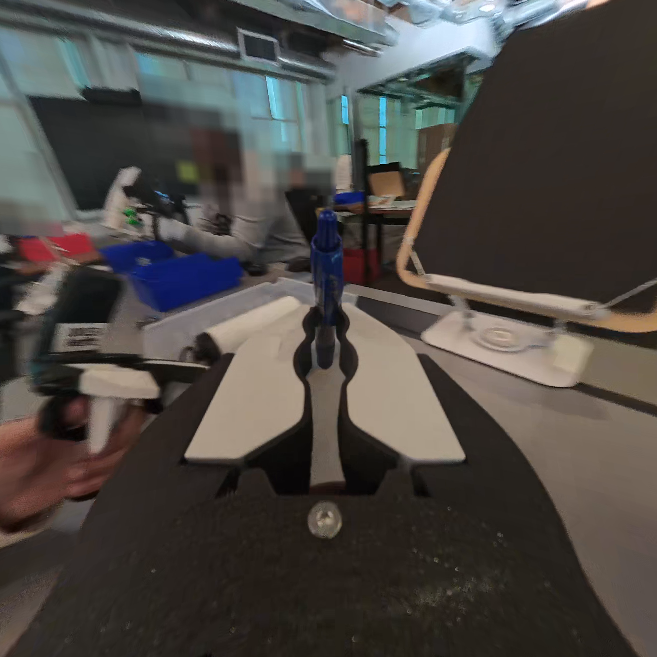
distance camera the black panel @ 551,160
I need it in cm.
35.6 cm

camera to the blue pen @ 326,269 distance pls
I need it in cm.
8.8 cm

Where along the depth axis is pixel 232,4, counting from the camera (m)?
3.695 m

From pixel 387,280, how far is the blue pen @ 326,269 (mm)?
2861 mm

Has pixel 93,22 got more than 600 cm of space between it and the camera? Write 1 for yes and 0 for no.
0

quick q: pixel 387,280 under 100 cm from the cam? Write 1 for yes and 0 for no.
0

